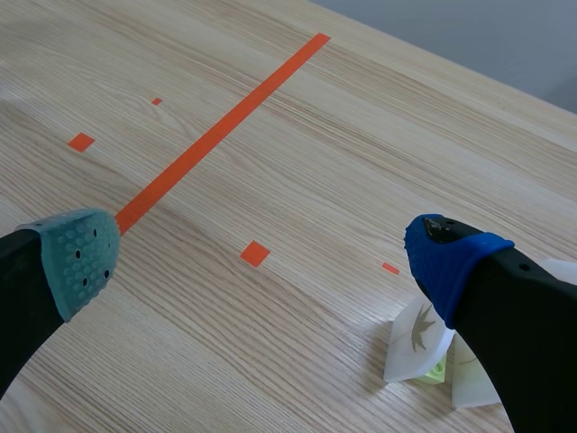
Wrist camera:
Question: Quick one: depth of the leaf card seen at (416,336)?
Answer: Roughly 23.6 cm.

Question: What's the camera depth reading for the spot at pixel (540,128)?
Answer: Roughly 43.5 cm.

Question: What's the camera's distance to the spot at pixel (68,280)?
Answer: Roughly 8.6 cm.

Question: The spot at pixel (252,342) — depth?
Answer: Roughly 27.4 cm.

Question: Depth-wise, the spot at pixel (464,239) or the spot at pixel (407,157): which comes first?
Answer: The spot at pixel (464,239).

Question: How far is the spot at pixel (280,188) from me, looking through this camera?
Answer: Roughly 35.1 cm.

